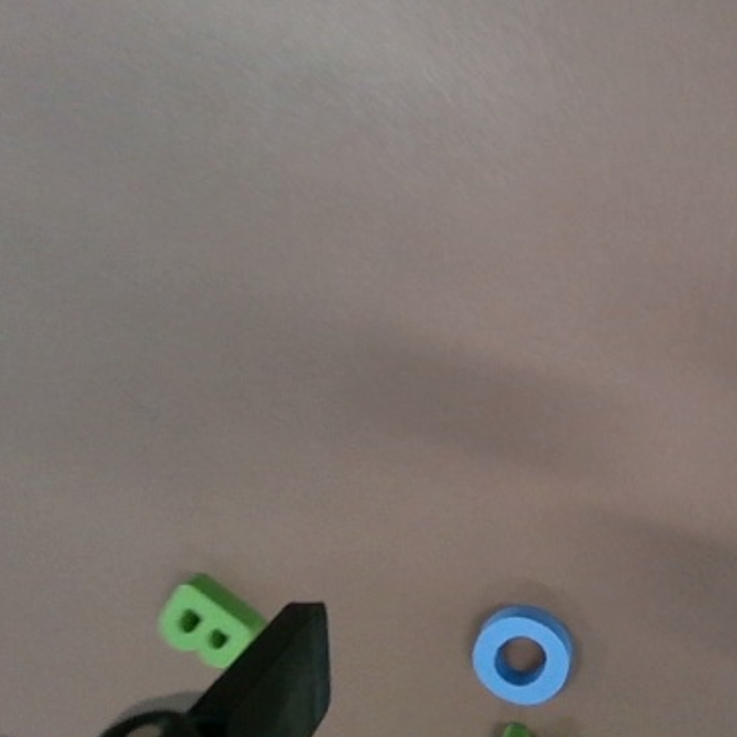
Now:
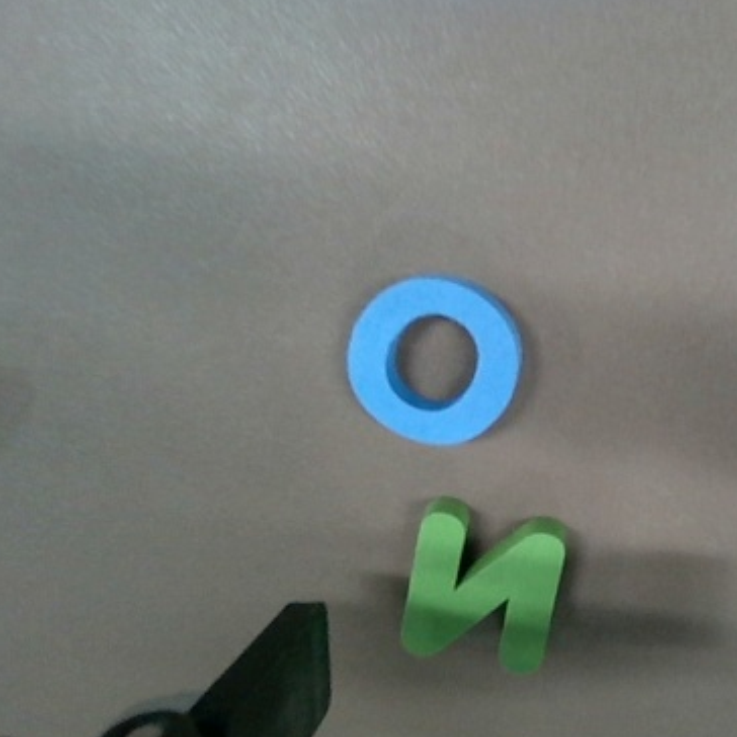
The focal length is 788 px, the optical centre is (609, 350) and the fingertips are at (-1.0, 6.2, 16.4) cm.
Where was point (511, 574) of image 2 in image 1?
out of view
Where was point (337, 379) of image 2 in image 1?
[466, 664]
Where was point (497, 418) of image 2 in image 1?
[554, 692]
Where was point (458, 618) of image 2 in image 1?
out of view
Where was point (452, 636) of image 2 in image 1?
out of view
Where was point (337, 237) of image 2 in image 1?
[466, 567]
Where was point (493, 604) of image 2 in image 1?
out of view
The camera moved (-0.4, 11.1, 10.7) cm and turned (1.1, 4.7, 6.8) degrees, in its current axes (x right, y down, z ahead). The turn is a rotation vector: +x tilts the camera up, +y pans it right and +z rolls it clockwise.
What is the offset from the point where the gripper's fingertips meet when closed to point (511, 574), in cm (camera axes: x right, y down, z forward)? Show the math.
Same point in image 1: out of view, so can't triangulate
Depth by eye ≈ 15.8 cm
Right of the camera = (x − centre x) × depth ÷ focal length = (511 − 609) × 15.8 ÷ 788 = -2.0 cm
Down from the camera = (y − centre y) × depth ÷ focal length = (574 − 350) × 15.8 ÷ 788 = 4.5 cm
Offset = (right, down, depth) − fingertips = (-2.0, 4.5, 15.8) − (-1.0, 6.2, 16.4) = (-1.0, -1.7, -0.6) cm
Between the fingers? maybe
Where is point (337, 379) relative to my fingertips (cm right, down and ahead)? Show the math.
Same point in image 1: (466, 664)
Lens distortion: small
Without the rotation = (466, 664) rotated by (-1.1, -4.7, -6.8) degrees = (437, 706)
Parallax in y = 706 − 379 = 327 px
Pixels from centre = 706 − 350 = 356 px
Depth = (focal length × move down − pixels from centre × move ahead) ÷ parallax = (788 × 11.1 − 356 × 10.7) ÷ 327 = (8746.8 − 3809.2) ÷ 327 = 4937.6 ÷ 327 = 15.1 cm
Right of the camera = (x − centre x) × depth ÷ focal length = (337 − 609) × 15.1 ÷ 788 = -5.2 cm
Down from the camera = (y − centre y) × depth ÷ focal length = (379 − 350) × 15.1 ÷ 788 = 0.6 cm
Offset = (right, down, depth) − fingertips = (-5.2, 0.6, 15.1) − (-1.0, 6.2, 16.4) = (-4.2, -5.6, -1.3) cm
Between the fingers? no
